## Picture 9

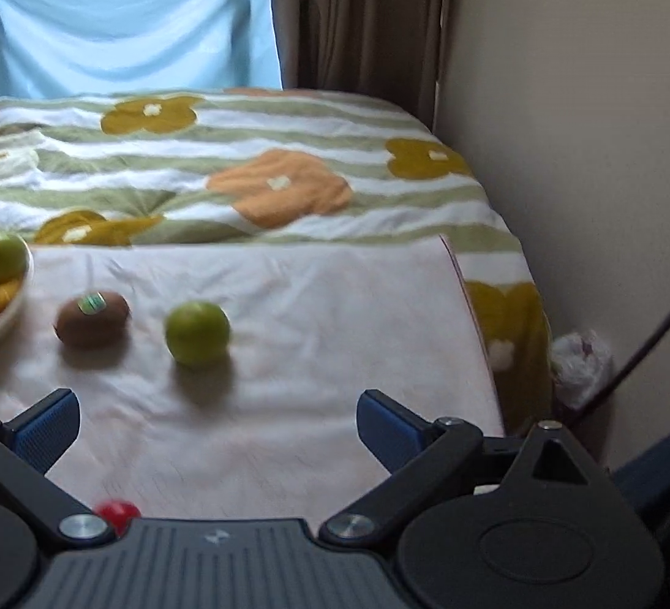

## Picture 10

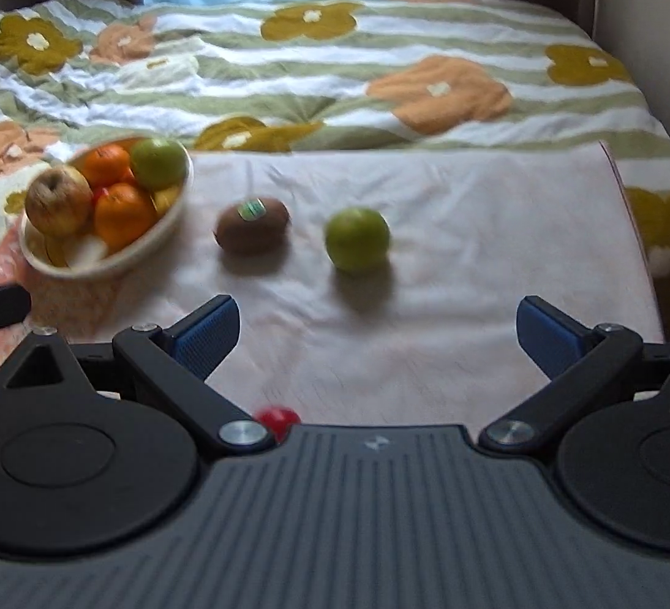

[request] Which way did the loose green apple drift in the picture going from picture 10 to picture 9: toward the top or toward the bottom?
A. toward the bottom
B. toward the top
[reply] A. toward the bottom
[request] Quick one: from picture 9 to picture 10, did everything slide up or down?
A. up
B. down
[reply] A. up
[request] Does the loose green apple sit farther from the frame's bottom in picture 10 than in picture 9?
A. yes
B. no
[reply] A. yes
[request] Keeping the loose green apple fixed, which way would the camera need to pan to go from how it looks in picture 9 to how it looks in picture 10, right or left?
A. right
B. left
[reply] B. left
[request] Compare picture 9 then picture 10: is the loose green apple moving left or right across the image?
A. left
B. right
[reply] B. right
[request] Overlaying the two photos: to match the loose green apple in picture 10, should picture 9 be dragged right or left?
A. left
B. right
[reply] B. right
